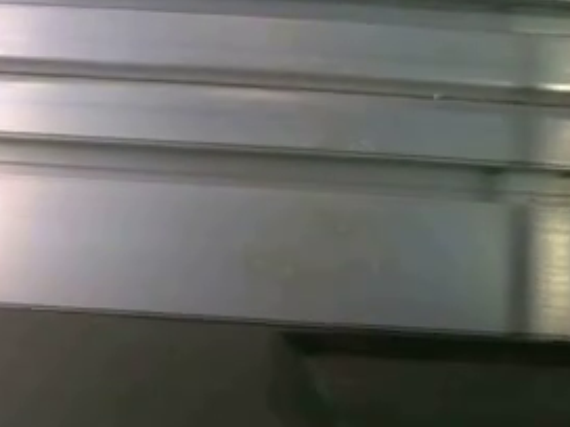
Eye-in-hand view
Question: Report the depth value at the point at (x=480, y=317). I need it in inches. Number only.
Answer: 8.0

Question: Estimate the camera's range to the point at (x=338, y=289). I need it in inches. Number only.
Answer: 8.0

Question: Are the camera and the point at (x=51, y=145) separated by more than 6 inches? Reply YES or NO.
Answer: YES.

Question: Range to the point at (x=298, y=298)? I need it in inches. Number only.
Answer: 8.0

